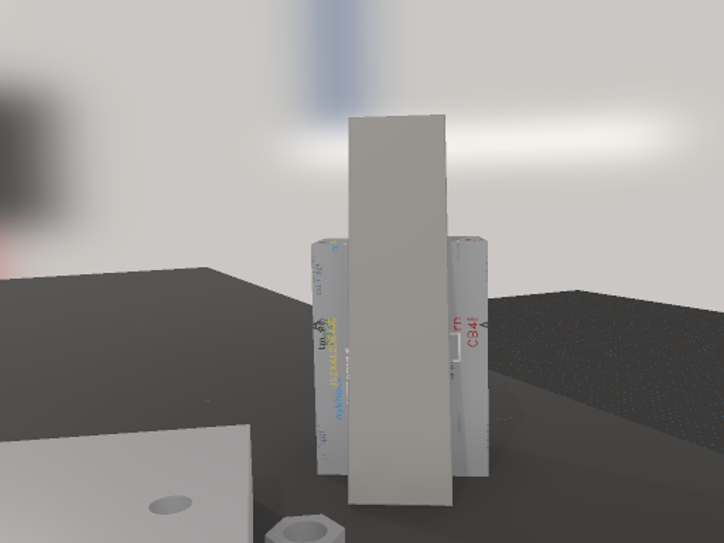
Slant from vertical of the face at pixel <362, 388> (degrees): 14
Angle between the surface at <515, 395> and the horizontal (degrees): 0
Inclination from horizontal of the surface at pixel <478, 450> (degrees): 90
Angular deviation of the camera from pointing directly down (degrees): 84
